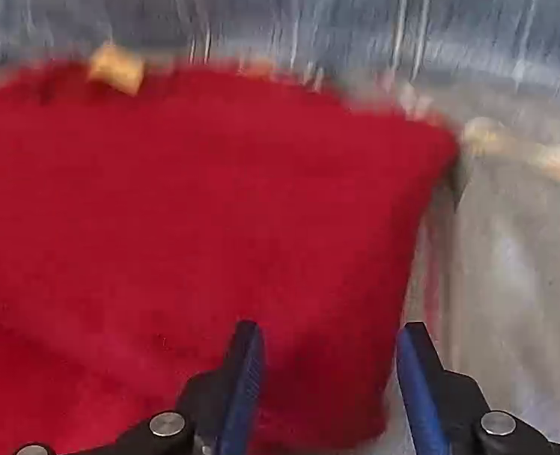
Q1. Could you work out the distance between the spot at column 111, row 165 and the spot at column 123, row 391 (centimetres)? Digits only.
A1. 9.5

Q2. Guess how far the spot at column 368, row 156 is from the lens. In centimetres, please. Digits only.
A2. 17.5

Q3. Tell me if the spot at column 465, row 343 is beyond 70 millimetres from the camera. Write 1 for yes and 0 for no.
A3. 1

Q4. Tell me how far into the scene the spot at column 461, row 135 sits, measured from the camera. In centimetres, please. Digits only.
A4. 22.0

